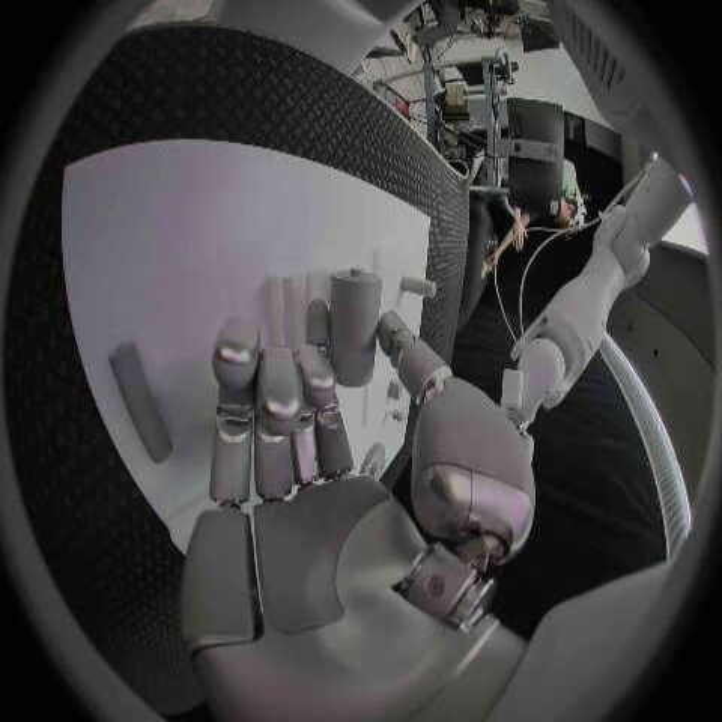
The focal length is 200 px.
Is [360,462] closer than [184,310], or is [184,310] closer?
[184,310]

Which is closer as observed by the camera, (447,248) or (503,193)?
(447,248)

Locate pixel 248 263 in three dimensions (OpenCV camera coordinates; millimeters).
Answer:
(-61, -44, 101)

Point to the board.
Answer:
(166, 241)

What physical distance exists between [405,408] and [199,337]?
357 millimetres

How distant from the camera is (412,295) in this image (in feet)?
0.921

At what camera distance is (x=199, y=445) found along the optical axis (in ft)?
0.320

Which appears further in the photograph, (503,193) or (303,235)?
(503,193)

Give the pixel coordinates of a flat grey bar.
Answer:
(139, 400)

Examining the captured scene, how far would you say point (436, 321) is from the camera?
0.419 metres

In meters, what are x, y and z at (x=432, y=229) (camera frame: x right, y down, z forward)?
(0.131, -0.177, 0.300)

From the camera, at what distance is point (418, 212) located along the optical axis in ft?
0.806

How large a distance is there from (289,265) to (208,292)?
0.054m

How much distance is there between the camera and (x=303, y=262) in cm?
12.9

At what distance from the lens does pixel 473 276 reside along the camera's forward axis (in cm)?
121.1

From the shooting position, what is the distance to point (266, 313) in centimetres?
11.8

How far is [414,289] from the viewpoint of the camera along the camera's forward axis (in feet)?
0.735

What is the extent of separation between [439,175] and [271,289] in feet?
1.164

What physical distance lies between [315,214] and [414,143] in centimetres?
20.4
